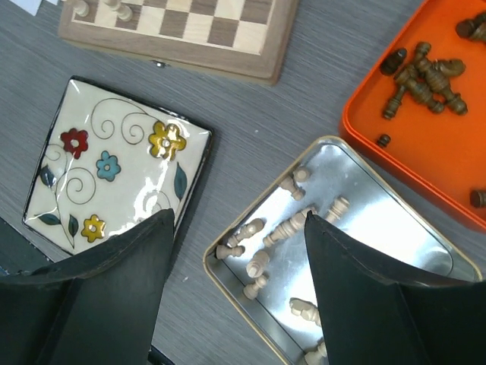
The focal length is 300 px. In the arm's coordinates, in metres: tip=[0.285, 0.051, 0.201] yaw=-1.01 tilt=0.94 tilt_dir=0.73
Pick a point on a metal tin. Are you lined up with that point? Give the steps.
Metal tin: pixel (378, 220)
Spot straight below the gripper: (278, 206)
Error right in the picture ≈ 0.103 m
Error up in the picture ≈ -0.013 m
Picture right, in the arm's axes = (cos(yaw), sin(yaw)) = (cos(-1.01), sin(-1.01)) = (0.532, -0.847)
Picture up, in the arm's axes = (-sin(yaw), cos(yaw)) = (0.847, 0.532)
Move = error right × picture right + error up × picture up = 0.103 × (0.532, -0.847) + (-0.013) × (0.847, 0.532) = (0.044, -0.094) m
Goal = tip + move = (0.285, 0.051) + (0.044, -0.094) = (0.329, -0.043) m
Length of the move = √(0.044² + (-0.094)²) = 0.104 m
Lined up (within 0.02 m)? 0.104 ≥ 0.02, so no
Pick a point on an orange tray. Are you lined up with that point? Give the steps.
Orange tray: pixel (436, 152)
Spot straight below the gripper: (278, 206)
Error right in the picture ≈ 0.158 m
Error up in the picture ≈ 0.056 m
Picture right, in the arm's axes = (cos(yaw), sin(yaw)) = (cos(-1.01), sin(-1.01)) = (0.532, -0.847)
Picture up, in the arm's axes = (-sin(yaw), cos(yaw)) = (0.847, 0.532)
Move = error right × picture right + error up × picture up = 0.158 × (0.532, -0.847) + 0.056 × (0.847, 0.532) = (0.131, -0.104) m
Goal = tip + move = (0.285, 0.051) + (0.131, -0.104) = (0.416, -0.053) m
Length of the move = √(0.131² + (-0.104)²) = 0.167 m
Lined up (within 0.02 m)? 0.167 ≥ 0.02, so no
